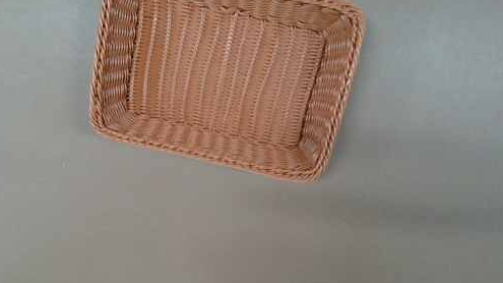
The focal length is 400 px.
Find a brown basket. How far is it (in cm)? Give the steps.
Location: (221, 67)
Opposite edges: (97, 39), (347, 96)
Apparent span = sqrt((347 - 97)^2 + (96 - 39)^2) = 256 px
Actual span ≈ 34.4 cm
Depth = focal length * actual span / apparent span = 400 * 34.4 / 256 = 53.8 cm
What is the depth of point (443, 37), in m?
0.564
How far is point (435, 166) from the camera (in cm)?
61.2
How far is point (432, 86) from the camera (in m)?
0.582
